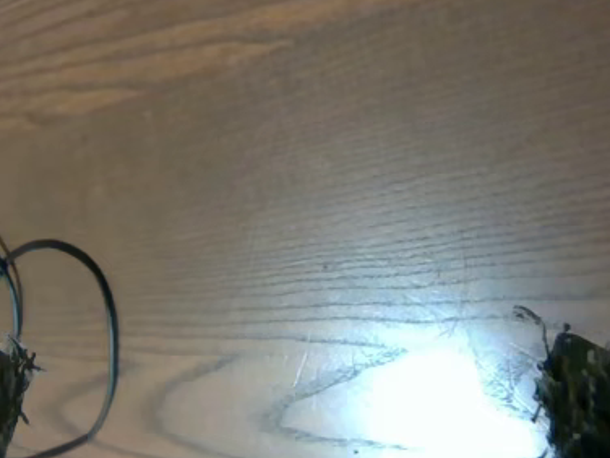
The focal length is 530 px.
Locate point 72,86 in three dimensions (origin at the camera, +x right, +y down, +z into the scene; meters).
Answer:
(-0.158, -0.096, 0.342)

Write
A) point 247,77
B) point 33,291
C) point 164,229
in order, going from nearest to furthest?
point 247,77 < point 164,229 < point 33,291

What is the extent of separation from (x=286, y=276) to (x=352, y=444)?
0.11 m

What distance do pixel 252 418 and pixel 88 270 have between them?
15.4cm

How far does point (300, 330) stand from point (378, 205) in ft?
0.30

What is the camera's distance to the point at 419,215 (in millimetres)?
284

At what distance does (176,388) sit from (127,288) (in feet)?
0.25

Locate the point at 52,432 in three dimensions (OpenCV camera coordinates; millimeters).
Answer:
(-203, 164, 415)

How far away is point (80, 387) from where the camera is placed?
0.39 m

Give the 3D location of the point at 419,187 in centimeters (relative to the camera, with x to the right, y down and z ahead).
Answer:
(5.9, -2.2, 28.1)

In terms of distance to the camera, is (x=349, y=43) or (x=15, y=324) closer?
(x=349, y=43)

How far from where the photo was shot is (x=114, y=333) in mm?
371

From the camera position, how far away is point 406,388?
1.005 ft

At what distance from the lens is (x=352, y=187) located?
0.29 meters

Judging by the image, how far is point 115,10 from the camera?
1.048 ft

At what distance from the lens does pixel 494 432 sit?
29.5 centimetres

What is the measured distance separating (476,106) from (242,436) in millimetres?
250

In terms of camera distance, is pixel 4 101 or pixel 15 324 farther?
pixel 15 324

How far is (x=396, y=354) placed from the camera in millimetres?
304

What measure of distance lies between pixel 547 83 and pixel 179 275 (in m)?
0.24

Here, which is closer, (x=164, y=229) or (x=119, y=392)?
(x=164, y=229)

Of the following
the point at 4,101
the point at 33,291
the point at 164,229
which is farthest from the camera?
the point at 33,291

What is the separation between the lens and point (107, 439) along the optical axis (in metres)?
0.40
